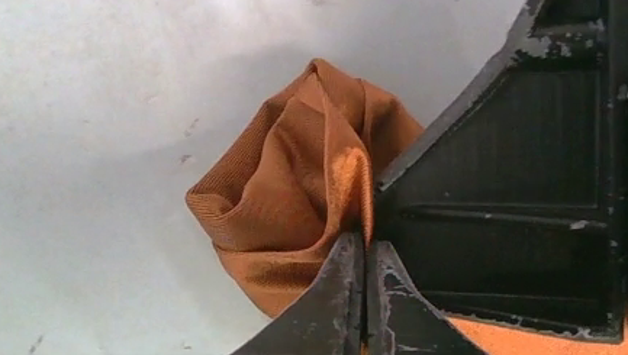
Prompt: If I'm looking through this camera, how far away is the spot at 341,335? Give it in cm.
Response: 9cm

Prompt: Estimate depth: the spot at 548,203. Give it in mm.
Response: 131mm

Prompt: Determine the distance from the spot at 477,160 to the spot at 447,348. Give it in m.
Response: 0.06m

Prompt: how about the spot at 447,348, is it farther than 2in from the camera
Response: yes

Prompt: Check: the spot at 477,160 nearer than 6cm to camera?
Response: no

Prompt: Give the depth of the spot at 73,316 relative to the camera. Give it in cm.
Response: 17cm

